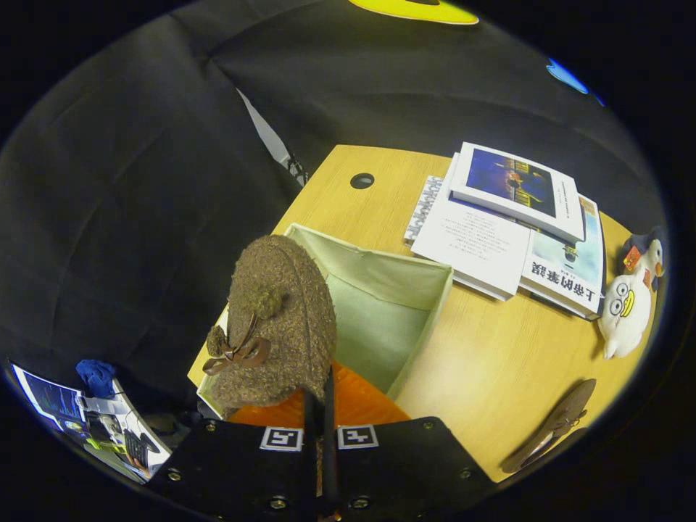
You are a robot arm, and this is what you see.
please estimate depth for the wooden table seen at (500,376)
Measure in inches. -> ~10.5 in
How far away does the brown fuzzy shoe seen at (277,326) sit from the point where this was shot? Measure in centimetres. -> ~11.4 cm
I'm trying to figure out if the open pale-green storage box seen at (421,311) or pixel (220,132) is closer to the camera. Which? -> the open pale-green storage box seen at (421,311)
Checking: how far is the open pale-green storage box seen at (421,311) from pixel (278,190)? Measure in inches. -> ~32.1 in
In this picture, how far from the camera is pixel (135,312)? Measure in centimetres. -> ~54.4 cm
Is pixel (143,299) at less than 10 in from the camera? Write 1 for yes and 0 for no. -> 0
